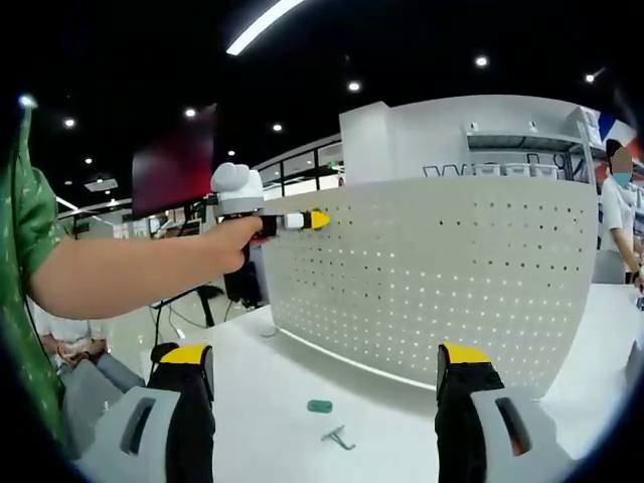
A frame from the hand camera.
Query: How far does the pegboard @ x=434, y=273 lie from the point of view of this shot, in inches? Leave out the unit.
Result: 11.1
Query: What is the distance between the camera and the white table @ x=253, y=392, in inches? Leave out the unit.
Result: 13.2
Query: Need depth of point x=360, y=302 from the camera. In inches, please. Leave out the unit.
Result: 14.9
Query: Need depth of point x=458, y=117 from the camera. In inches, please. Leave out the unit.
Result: 74.0
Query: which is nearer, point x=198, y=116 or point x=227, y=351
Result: point x=227, y=351
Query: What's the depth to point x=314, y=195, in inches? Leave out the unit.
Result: 16.0
